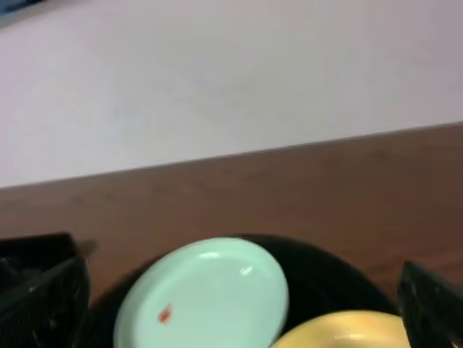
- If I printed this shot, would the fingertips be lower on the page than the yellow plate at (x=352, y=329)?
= no
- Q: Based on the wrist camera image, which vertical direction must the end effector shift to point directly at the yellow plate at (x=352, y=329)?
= down
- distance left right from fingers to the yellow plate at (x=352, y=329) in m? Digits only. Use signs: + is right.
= 0.096
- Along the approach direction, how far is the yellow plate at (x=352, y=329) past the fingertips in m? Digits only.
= 0.115
